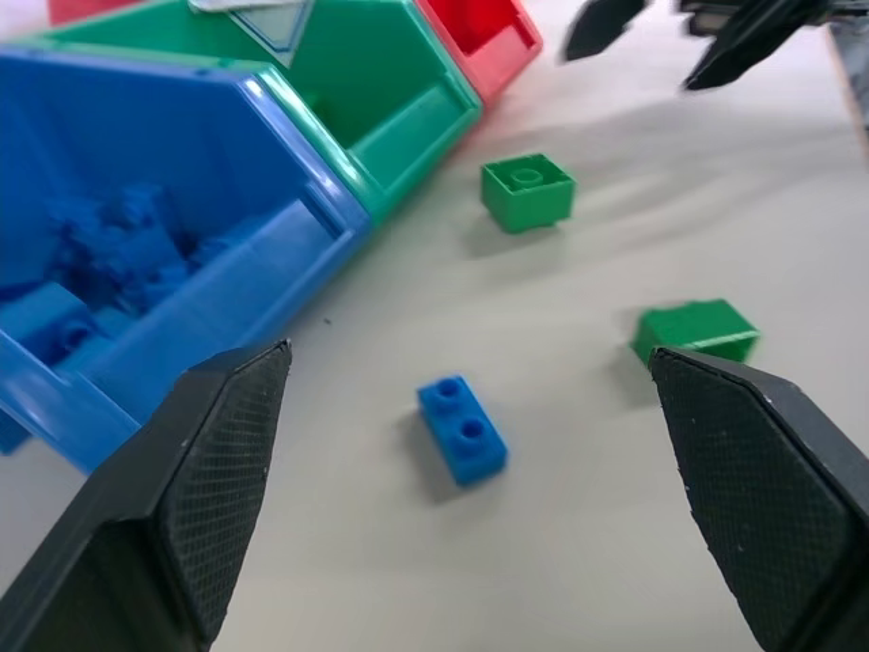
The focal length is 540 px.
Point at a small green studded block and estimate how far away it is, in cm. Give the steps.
Position in the image: (526, 189)
Edge pixels: (482, 202), (574, 183)
Size in pixels = √((574 - 482)² + (202 - 183)²) = 94 px
True size ≈ 4.2 cm
Depth = focal length × true size / size in pixels = 540 × 4.2 / 94 = 24.1 cm
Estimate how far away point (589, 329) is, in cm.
19.4
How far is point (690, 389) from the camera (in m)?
0.09
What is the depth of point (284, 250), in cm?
16.7
